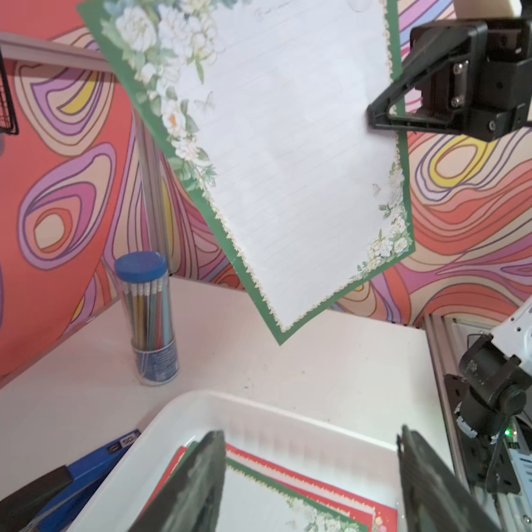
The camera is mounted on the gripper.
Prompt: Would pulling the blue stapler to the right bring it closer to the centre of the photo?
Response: Yes

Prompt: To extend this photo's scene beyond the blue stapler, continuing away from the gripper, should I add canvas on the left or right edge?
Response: Left

